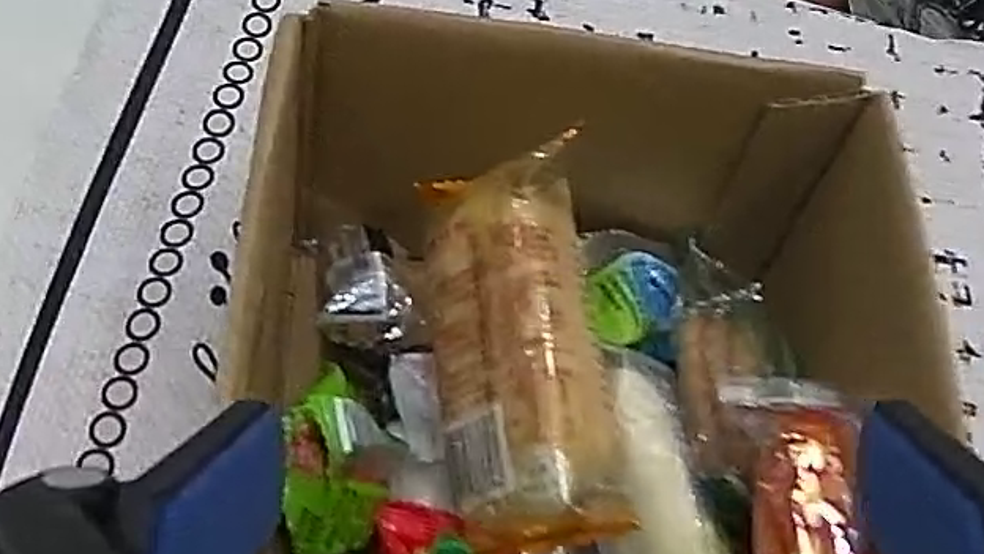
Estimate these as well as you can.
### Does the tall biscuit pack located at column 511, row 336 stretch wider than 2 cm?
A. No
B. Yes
B.

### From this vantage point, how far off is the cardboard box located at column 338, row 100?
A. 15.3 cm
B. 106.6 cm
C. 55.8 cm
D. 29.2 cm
D.

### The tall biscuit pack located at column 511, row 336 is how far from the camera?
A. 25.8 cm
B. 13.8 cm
A.

